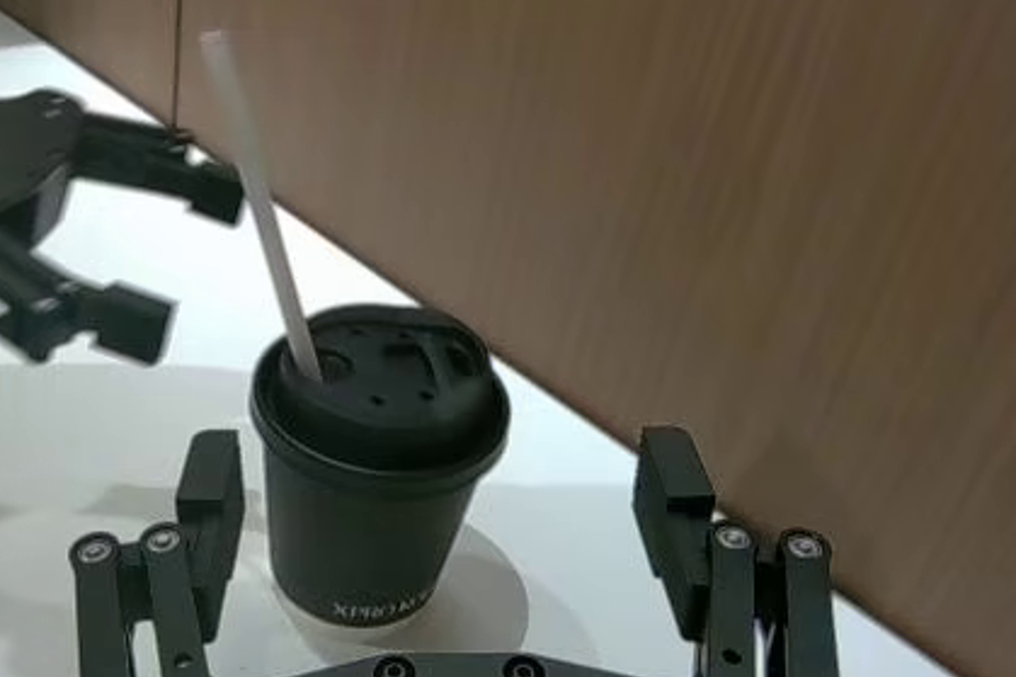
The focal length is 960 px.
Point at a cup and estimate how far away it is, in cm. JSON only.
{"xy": [379, 452], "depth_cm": 30.6}
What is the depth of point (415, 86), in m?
0.534
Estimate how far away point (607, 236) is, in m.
0.456
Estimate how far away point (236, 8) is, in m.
0.648
